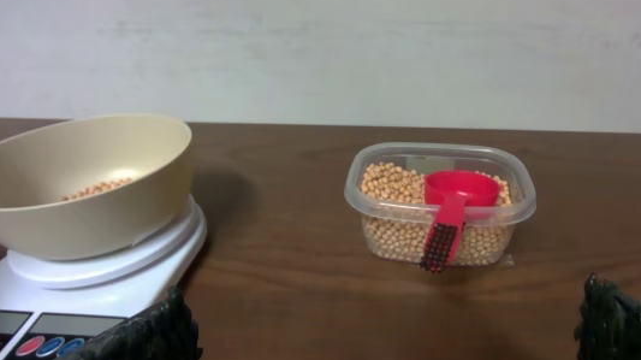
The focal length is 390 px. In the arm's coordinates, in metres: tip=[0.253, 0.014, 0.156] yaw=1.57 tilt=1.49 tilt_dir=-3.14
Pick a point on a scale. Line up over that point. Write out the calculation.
Scale: at (65, 299)
Going straight down, the gripper lands: below the image
Gap right in the image ≈ -0.234 m
Gap up in the image ≈ 0.142 m
Image right, in the arm's axes = (cos(yaw), sin(yaw)) = (cos(1.57), sin(1.57)) = (0.001, 1.000)
Image up, in the arm's axes = (-sin(yaw), cos(yaw)) = (-1.000, 0.001)
Move = gap right × image right + gap up × image up = -0.234 × (0.001, 1.000) + 0.142 × (-1.000, 0.001) = (-0.142, -0.234) m
Target = tip + move = (0.253, 0.014) + (-0.142, -0.234) = (0.111, -0.220) m
Length of the move = √((-0.142)² + (-0.234)²) = 0.274 m
Lined up to begin with (within 0.02 m)? 0.274 ≥ 0.02, so no
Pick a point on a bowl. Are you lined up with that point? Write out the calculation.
Bowl: at (58, 159)
Going straight down, the gripper lands: below the image
Gap right in the image ≈ -0.299 m
Gap up in the image ≈ 0.255 m
Image right, in the arm's axes = (cos(yaw), sin(yaw)) = (cos(1.57), sin(1.57)) = (0.001, 1.000)
Image up, in the arm's axes = (-sin(yaw), cos(yaw)) = (-1.000, 0.001)
Move = gap right × image right + gap up × image up = -0.299 × (0.001, 1.000) + 0.255 × (-1.000, 0.001) = (-0.255, -0.299) m
Target = tip + move = (0.253, 0.014) + (-0.255, -0.299) = (-0.002, -0.285) m
Length of the move = √((-0.255)² + (-0.299)²) = 0.393 m
Lined up (within 0.02 m)? 0.393 ≥ 0.02, so no
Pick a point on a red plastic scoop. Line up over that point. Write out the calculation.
Red plastic scoop: at (463, 184)
Going straight down, the gripper lands: below the image
Gap right in the image ≈ 0.074 m
Gap up in the image ≈ 0.248 m
Image right, in the arm's axes = (cos(yaw), sin(yaw)) = (cos(1.57), sin(1.57)) = (0.001, 1.000)
Image up, in the arm's axes = (-sin(yaw), cos(yaw)) = (-1.000, 0.001)
Move = gap right × image right + gap up × image up = 0.074 × (0.001, 1.000) + 0.248 × (-1.000, 0.001) = (-0.248, 0.074) m
Target = tip + move = (0.253, 0.014) + (-0.248, 0.074) = (0.005, 0.088) m
Length of the move = √((-0.248)² + 0.074²) = 0.259 m
Lined up to begin with (within 0.02 m)? 0.259 ≥ 0.02, so no
